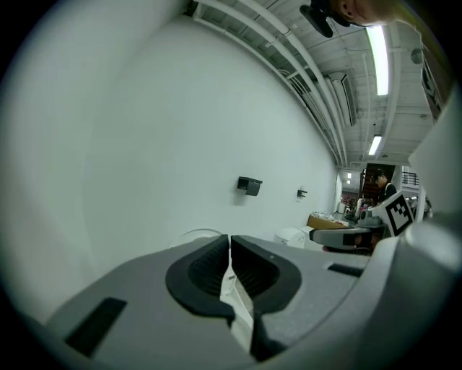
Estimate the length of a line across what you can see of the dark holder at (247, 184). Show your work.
True size ≈ 17.9 cm
Edges: (237, 183), (259, 189)
Size in the image = √((259 - 237)² + (189 - 183)²) = 23 px
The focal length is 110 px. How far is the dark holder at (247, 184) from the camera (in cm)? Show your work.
Distance = focal length · true size / size in the image = 110 · 17.9 / 23 = 85.6 cm
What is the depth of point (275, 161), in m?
1.116
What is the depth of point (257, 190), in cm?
86.3
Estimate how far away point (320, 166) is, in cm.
214.0
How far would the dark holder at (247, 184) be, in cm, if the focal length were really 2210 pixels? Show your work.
Distance = focal length · true size / size in the image = 2210 · 17.9 / 23 = 1720.0 cm
